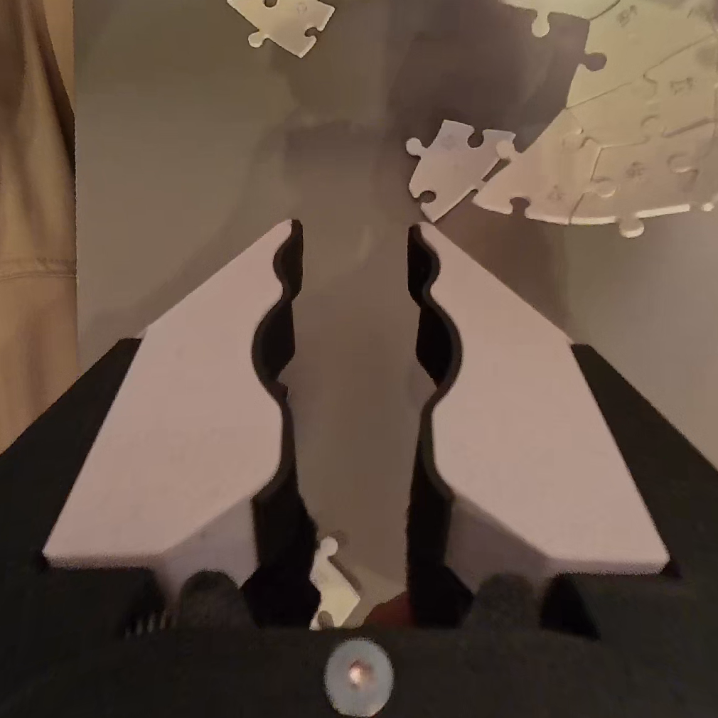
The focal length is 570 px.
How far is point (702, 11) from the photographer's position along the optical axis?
0.139 m

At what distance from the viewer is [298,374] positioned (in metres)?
0.201

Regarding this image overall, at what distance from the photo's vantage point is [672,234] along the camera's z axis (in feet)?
0.589

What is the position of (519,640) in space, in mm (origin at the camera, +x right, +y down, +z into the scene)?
(14, 25, 56)

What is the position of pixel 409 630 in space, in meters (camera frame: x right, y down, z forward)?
(0.005, 0.024, 0.057)

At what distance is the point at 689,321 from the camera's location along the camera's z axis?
0.178 metres

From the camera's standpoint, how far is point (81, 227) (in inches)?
8.69

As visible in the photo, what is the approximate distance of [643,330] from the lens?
0.591 ft

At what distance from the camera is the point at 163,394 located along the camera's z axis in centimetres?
8.4

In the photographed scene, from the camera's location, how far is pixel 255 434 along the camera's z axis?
0.261ft

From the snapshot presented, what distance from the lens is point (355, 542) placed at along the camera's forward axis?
0.194 meters
